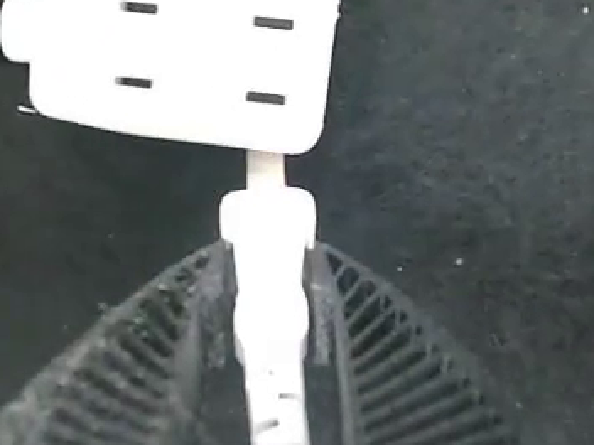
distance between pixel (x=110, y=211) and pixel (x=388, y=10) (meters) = 0.066
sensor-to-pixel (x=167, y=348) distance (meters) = 0.103
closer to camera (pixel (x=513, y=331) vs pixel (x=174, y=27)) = pixel (x=174, y=27)
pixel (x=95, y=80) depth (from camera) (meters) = 0.125
